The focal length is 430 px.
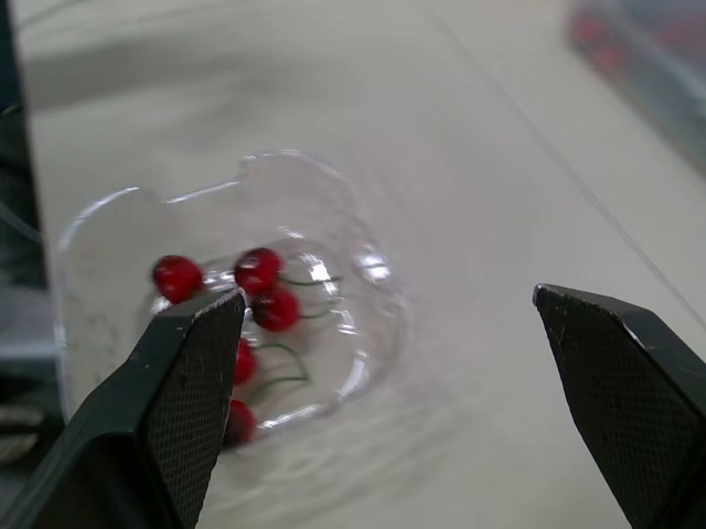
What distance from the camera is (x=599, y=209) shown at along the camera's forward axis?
0.336 metres

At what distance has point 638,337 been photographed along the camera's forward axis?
68 mm

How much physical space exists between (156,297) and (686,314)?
1.172ft

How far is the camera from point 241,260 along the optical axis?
27.3 centimetres

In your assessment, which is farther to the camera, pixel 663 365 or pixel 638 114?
pixel 638 114

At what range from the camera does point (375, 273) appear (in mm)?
295

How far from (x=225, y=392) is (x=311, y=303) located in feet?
0.659

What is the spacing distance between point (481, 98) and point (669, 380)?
38.1cm

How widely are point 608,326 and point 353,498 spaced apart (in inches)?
7.77

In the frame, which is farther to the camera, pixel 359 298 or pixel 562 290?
pixel 359 298

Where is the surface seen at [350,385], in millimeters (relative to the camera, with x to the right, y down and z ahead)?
(-3, 72, 260)

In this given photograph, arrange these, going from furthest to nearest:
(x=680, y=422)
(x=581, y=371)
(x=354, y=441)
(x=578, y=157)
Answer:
(x=578, y=157), (x=354, y=441), (x=581, y=371), (x=680, y=422)

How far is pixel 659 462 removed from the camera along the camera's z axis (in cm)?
6.3

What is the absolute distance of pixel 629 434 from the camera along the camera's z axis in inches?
2.73

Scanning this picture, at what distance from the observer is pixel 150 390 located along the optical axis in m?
0.059

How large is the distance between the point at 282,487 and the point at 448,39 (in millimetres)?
428

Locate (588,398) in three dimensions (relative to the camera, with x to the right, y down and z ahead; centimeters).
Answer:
(4.4, 2.5, 8.1)

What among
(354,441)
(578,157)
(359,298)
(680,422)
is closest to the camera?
(680,422)

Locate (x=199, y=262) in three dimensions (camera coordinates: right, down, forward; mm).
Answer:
(-107, -2, 293)

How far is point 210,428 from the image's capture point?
7.5cm

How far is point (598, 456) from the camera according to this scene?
0.078 metres

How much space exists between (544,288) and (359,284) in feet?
0.643

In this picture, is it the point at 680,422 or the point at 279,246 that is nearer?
the point at 680,422
